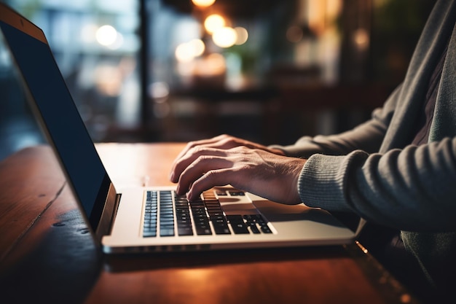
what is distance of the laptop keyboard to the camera About 847 mm
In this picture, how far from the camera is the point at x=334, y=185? About 831 mm
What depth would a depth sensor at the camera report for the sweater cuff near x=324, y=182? About 842 mm
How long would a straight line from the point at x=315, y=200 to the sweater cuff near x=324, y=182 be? About 28 mm
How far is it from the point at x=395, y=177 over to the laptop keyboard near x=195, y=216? About 260 mm
